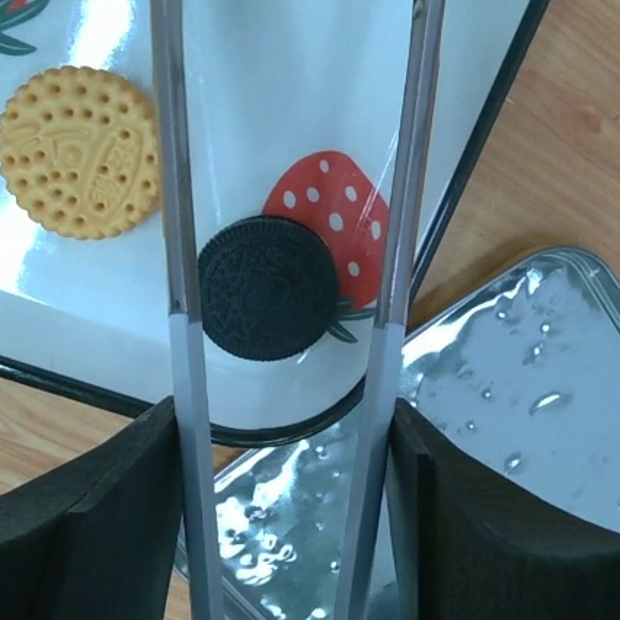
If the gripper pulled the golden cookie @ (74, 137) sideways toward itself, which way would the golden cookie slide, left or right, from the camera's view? Right.
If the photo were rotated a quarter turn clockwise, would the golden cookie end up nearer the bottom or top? Top.
